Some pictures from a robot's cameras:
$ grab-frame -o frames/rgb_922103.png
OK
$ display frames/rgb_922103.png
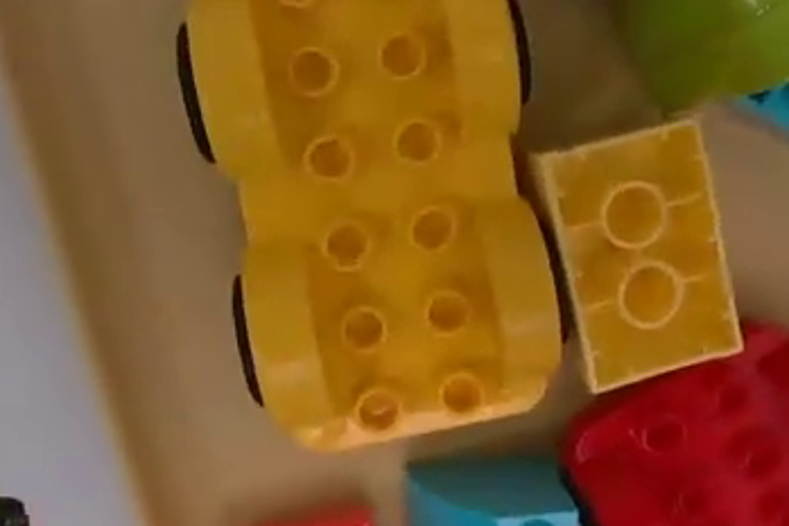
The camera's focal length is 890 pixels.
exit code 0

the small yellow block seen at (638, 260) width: 3.1 cm.
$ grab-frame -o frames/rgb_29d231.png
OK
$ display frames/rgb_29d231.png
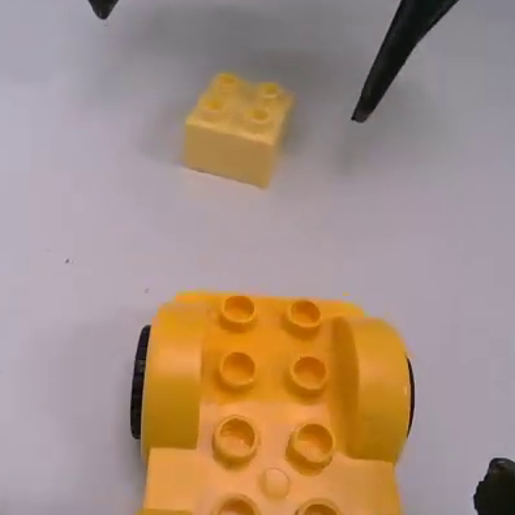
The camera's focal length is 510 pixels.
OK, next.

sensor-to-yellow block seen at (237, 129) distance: 17.1 cm.
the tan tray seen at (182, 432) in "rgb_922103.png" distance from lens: 18.6 cm.
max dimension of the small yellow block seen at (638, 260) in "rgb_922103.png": 4.7 cm.
